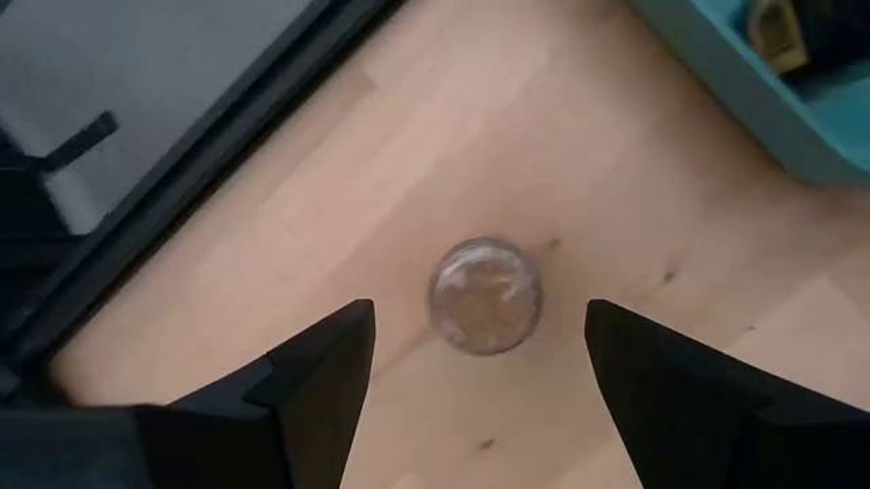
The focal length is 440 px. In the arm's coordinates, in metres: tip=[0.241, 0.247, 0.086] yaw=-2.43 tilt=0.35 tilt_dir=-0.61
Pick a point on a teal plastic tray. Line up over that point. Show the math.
Teal plastic tray: pixel (805, 120)
Where the gripper would land: (479, 308)
Error right in the picture ≈ 0.104 m
Error up in the picture ≈ 0.059 m
Picture right, in the arm's axes = (cos(yaw), sin(yaw)) = (cos(-2.43), sin(-2.43)) = (-0.757, -0.653)
Picture up, in the arm's axes = (-sin(yaw), cos(yaw)) = (0.653, -0.757)
Move = error right · picture right + error up · picture up = 0.104 · (-0.757, -0.653) + 0.059 · (0.653, -0.757) = (-0.040, -0.113) m
New position = tip + move = (0.241, 0.247) + (-0.040, -0.113) = (0.201, 0.134) m
Length of the move = √((-0.040)² + (-0.113)²) = 0.120 m
Lined up to begin with (within 0.02 m)? 0.120 ≥ 0.02, so no
